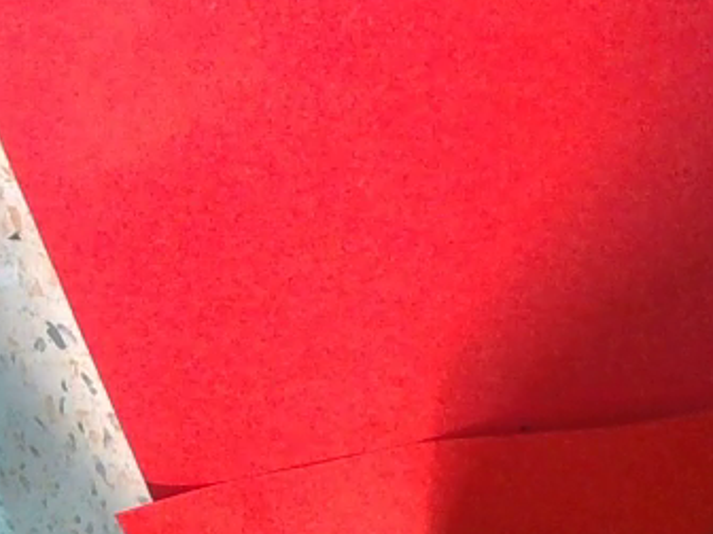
Q1. Estimate, in the real 3D scene, the distance from the surface at <293, 70> to the surface at <669, 471>.
(a) 3 cm
(b) 5 cm
(c) 11 cm
(d) 22 cm
A1. (b)

Q2. How far into the scene is the surface at <217, 77>, counting from the camera?
(a) 5 cm
(b) 9 cm
(c) 3 cm
(d) 17 cm
A2. (b)

Q3. How far does the camera sit from the surface at <639, 164>?
(a) 4 cm
(b) 1 cm
(c) 2 cm
(d) 6 cm
A3. (d)

